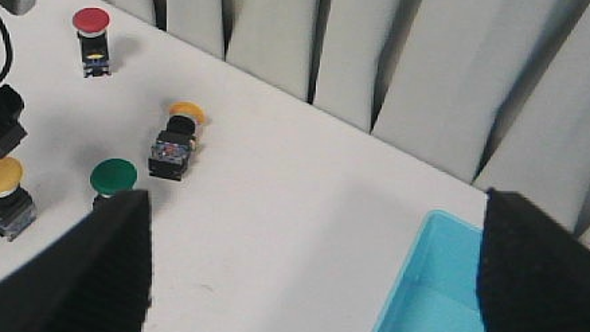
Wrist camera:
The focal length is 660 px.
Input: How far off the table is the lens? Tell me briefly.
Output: The lens's height over the table is 56.3 centimetres.
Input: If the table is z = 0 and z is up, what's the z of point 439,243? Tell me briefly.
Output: Relative to the table, the height of point 439,243 is 7.6 centimetres.
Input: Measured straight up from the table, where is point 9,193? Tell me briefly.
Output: Point 9,193 is 6.9 centimetres above the table.
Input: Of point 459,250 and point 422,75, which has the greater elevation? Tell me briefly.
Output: The one that's higher is point 422,75.
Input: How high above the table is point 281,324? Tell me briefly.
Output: Measured up from the table, point 281,324 is at 0.0 centimetres.
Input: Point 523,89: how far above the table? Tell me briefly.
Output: Relative to the table, the height of point 523,89 is 15.0 centimetres.
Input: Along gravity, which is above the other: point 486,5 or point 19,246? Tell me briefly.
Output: The one that's higher is point 486,5.
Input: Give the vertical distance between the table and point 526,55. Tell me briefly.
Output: Relative to the table, the height of point 526,55 is 19.8 centimetres.
